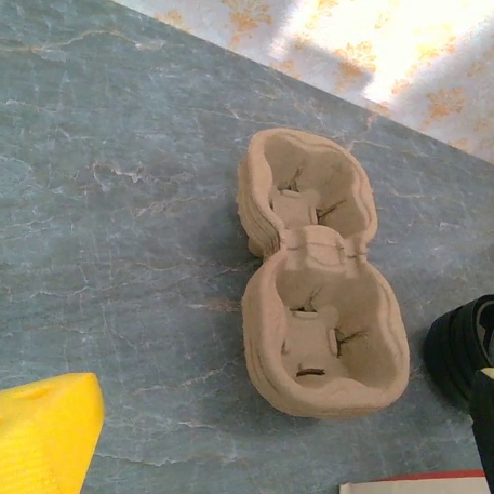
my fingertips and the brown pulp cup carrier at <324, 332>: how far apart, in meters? Measured from the fingertips, the brown pulp cup carrier at <324, 332> is 0.218 m away.
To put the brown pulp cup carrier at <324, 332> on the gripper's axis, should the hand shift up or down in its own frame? In the end effector's frame, the vertical direction toward the brown pulp cup carrier at <324, 332> is down.
